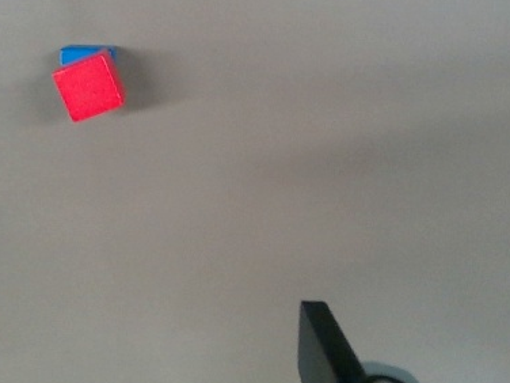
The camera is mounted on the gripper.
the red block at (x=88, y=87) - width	0.053 m
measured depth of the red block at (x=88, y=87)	0.458 m
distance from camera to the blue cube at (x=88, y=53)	0.503 m
